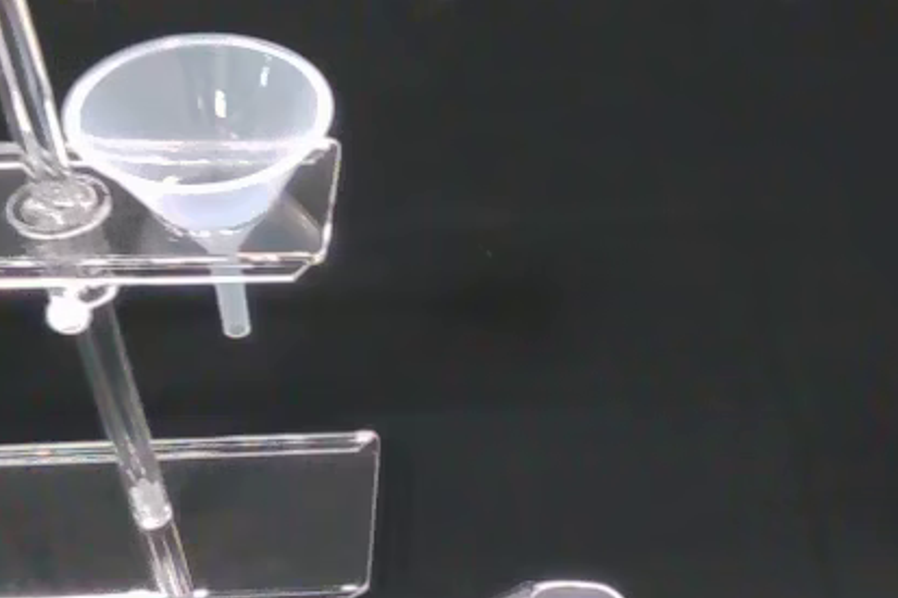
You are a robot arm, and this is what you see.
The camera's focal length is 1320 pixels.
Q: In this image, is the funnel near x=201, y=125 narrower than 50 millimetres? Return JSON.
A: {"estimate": false}
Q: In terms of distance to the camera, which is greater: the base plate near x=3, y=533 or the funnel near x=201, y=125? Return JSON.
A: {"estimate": "base plate"}
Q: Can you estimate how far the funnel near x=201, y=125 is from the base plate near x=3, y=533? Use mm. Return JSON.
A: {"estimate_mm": 240}
